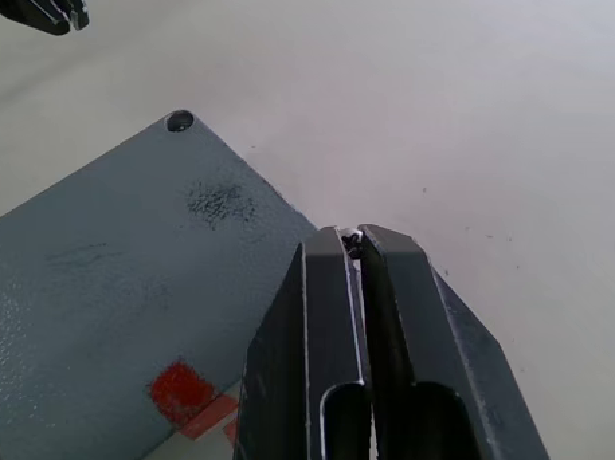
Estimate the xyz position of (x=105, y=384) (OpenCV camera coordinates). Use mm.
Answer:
(-38, 29, 98)

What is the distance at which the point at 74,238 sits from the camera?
120mm

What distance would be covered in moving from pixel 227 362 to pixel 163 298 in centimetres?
2.1

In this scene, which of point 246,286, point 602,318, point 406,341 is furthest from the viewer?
point 602,318

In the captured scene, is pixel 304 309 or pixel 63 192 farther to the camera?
pixel 63 192

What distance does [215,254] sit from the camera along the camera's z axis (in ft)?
0.374

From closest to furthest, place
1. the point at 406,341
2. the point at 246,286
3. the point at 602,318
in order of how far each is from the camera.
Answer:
1. the point at 406,341
2. the point at 246,286
3. the point at 602,318

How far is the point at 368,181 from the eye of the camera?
0.188 meters

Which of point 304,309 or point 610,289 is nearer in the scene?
point 304,309

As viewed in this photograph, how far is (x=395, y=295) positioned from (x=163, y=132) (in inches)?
3.41

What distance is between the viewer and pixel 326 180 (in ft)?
0.626

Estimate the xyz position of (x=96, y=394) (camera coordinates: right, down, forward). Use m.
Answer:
(-0.040, 0.031, 0.097)

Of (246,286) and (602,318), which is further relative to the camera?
(602,318)

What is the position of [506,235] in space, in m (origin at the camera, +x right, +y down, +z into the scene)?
(0.064, 0.002, 0.169)

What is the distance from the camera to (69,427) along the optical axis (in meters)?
0.095

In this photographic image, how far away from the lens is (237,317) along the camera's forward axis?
10.3 cm

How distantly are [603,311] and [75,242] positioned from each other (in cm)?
14.2

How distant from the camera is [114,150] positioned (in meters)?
0.133

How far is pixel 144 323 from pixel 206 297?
1.3 centimetres

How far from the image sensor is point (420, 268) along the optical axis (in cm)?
7.9

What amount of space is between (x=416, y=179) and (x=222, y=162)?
83 millimetres

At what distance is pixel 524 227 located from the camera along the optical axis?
0.170 m

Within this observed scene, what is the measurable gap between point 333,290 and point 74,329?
5.9cm
